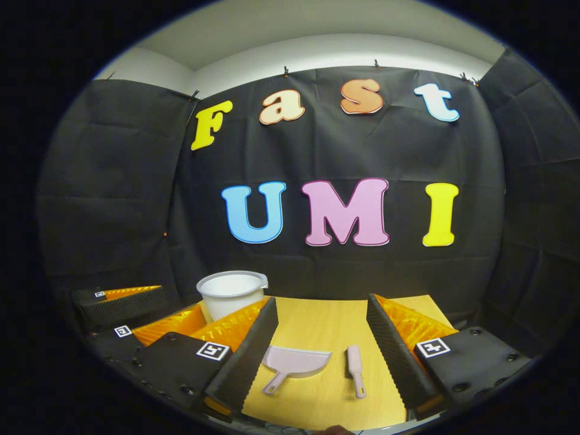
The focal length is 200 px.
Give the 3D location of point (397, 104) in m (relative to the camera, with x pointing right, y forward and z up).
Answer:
(0.322, 0.443, 0.419)

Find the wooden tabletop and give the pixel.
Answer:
[316,326]

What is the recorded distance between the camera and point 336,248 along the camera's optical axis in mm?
556

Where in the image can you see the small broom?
(355, 370)

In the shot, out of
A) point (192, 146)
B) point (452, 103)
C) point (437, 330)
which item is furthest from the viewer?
point (192, 146)

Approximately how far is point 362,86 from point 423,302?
819 millimetres

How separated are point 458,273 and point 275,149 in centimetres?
77.3

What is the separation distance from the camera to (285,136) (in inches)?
21.99

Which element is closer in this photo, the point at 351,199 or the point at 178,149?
the point at 351,199

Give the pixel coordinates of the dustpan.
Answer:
(296, 362)

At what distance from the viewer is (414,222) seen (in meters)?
0.47

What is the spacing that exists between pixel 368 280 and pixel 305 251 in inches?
8.91

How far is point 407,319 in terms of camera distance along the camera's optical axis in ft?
0.29

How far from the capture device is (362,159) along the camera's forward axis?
49.9 cm

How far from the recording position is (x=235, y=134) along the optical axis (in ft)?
2.04

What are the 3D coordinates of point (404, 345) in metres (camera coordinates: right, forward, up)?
(0.054, 0.063, -0.073)

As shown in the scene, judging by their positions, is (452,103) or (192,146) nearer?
(452,103)

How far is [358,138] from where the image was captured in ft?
1.62

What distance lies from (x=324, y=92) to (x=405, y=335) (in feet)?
2.31

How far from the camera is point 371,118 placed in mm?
474

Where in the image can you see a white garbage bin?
(231, 292)
